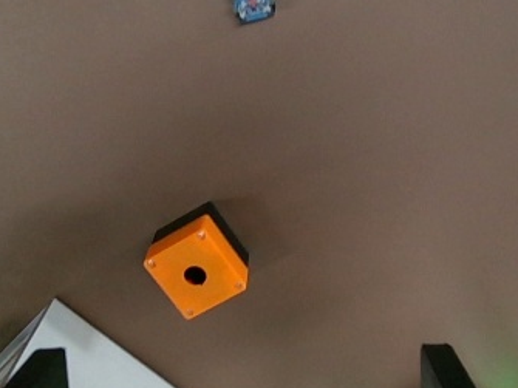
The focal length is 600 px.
Prompt: Which direction and how far sideways to align the fingertips with the orange box near (197, 258), in cm? Tell me briefly.
Response: Around 7.1 centimetres left.

Prompt: Would the orange box near (197, 258) remain out ahead of the end effector after it moves 66 centimetres forward?
Response: no

